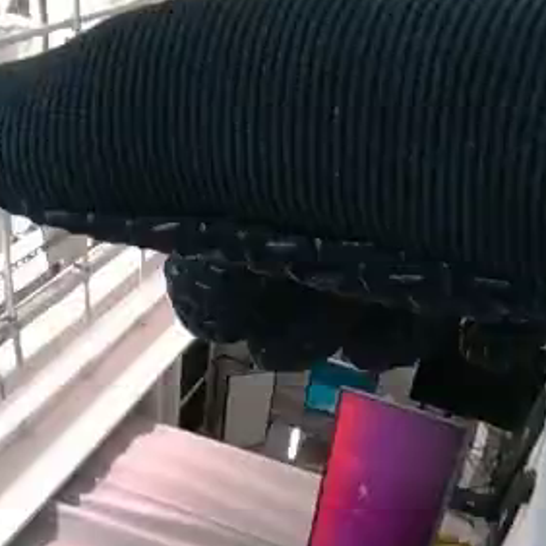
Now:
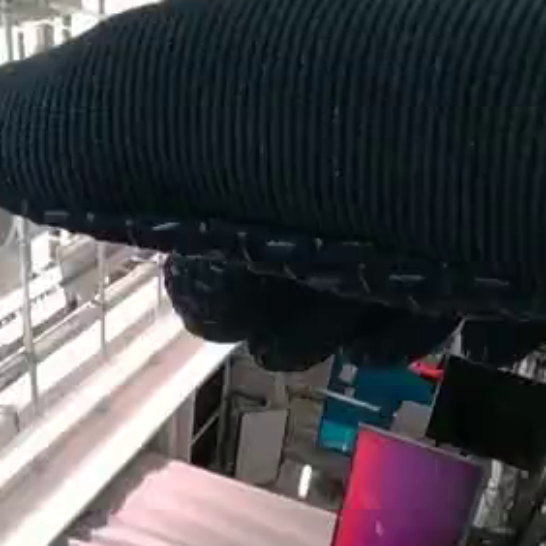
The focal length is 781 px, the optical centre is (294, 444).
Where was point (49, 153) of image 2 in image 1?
on the gripper
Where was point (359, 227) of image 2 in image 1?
on the gripper
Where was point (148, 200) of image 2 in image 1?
on the gripper
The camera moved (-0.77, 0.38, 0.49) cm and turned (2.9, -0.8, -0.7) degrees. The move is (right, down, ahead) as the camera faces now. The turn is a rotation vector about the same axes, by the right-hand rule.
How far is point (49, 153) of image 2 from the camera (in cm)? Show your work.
Match in image 1: it moves with the camera, so can't triangulate
Depth by eye ≈ 8.3 cm
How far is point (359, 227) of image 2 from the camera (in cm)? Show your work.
Match in image 1: it moves with the camera, so can't triangulate
Depth by eye ≈ 7.4 cm
